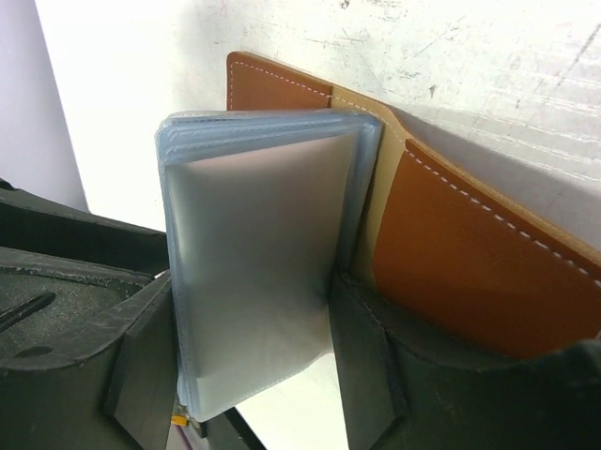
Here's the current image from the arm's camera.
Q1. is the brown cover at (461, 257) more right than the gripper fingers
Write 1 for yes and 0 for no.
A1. 1

